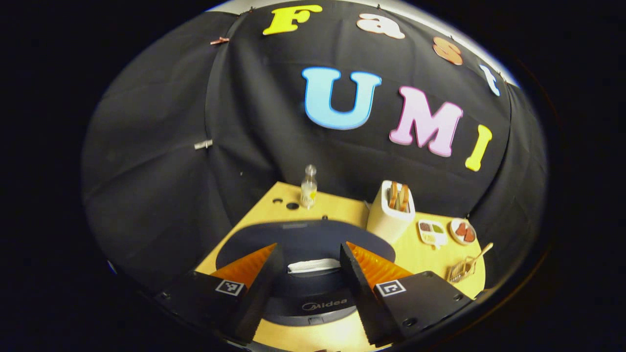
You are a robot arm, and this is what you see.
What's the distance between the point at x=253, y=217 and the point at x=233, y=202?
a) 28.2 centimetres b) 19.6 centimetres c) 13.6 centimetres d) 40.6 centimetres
d
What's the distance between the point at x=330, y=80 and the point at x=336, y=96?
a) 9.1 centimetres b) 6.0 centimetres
a
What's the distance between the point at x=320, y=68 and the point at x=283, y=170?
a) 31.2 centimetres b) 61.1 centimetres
b
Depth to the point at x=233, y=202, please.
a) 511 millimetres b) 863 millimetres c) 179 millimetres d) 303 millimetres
b
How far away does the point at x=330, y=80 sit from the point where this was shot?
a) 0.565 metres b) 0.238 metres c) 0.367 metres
a
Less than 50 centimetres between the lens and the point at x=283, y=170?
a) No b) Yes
a
